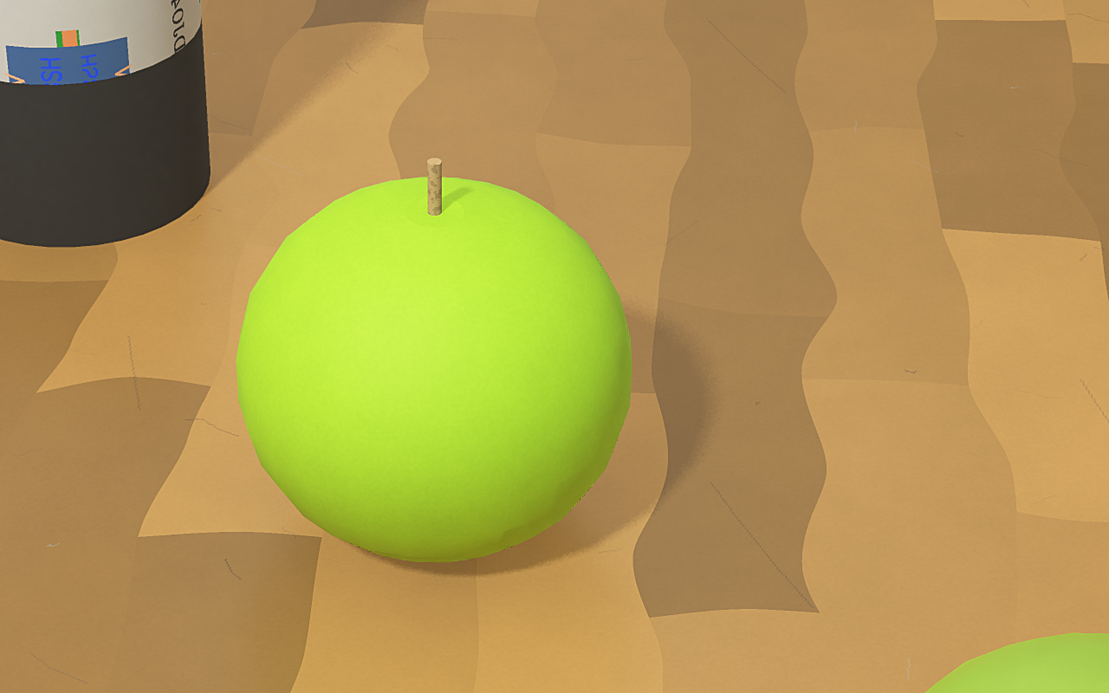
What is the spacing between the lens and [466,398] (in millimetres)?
445

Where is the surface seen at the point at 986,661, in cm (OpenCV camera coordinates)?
(6.2, 4.5, 37.6)

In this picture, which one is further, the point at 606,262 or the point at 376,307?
the point at 606,262

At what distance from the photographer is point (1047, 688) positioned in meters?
0.36

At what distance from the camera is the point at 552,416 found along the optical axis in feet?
1.48

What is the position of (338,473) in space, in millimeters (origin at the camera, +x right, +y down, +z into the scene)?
(-37, 22, 453)

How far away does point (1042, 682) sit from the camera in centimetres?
36.5

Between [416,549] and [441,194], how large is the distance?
0.205ft

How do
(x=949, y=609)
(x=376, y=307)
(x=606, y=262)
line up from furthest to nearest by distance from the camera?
(x=606, y=262), (x=949, y=609), (x=376, y=307)

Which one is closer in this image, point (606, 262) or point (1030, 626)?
point (1030, 626)

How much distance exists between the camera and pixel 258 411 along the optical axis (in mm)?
462

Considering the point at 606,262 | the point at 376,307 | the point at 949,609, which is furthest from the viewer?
the point at 606,262

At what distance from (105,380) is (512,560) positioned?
10.0 centimetres

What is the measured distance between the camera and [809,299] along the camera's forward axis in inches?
22.15

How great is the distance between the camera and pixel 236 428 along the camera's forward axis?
1.702 feet

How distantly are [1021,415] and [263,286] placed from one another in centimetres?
16.0

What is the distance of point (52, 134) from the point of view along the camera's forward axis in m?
0.56

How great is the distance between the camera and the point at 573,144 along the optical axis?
616 millimetres

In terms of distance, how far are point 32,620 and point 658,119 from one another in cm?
22.2

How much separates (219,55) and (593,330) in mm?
221

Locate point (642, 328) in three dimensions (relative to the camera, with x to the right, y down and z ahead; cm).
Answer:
(1.8, -0.4, 55.2)

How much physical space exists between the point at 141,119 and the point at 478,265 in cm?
14.0
